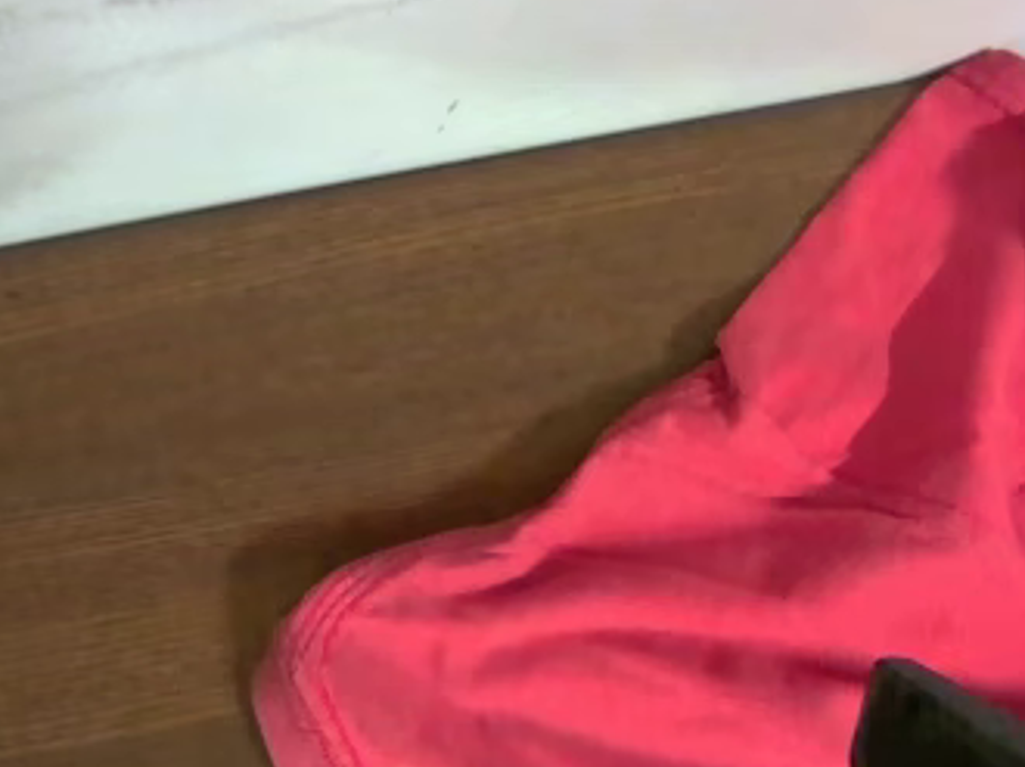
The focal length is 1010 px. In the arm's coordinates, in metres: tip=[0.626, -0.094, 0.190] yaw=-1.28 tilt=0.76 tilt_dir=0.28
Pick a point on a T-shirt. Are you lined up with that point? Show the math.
T-shirt: at (998, 470)
Spot straight below the gripper: (364, 690)
Error right in the image ~ 0.179 m
Error up in the image ~ 0.060 m
Image right, in the arm's axes = (cos(yaw), sin(yaw)) = (cos(-1.28), sin(-1.28)) = (0.287, -0.958)
Image up, in the arm's axes = (-sin(yaw), cos(yaw)) = (0.958, 0.287)
Move = error right * image right + error up * image up = 0.179 * (0.287, -0.958) + 0.060 * (0.958, 0.287) = (0.109, -0.154) m
Goal = tip + move = (0.626, -0.094) + (0.109, -0.154) = (0.735, -0.248) m
Length of the move = sqrt(0.109**2 + (-0.154)**2) = 0.189 m
Lined up (within 0.02 m)? 0.189 >= 0.02, so no
